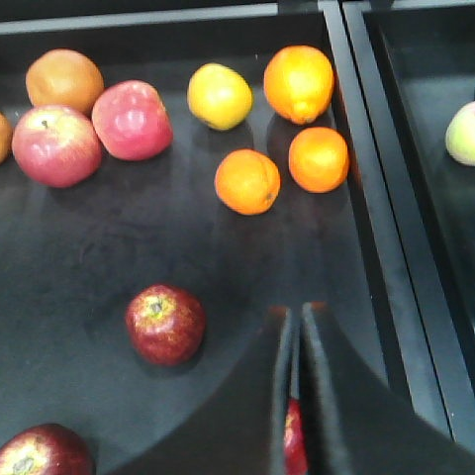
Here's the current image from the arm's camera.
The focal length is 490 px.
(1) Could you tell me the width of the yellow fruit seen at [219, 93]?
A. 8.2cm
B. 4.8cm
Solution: A. 8.2cm
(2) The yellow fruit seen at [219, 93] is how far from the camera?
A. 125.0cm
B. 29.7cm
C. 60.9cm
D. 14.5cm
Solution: C. 60.9cm
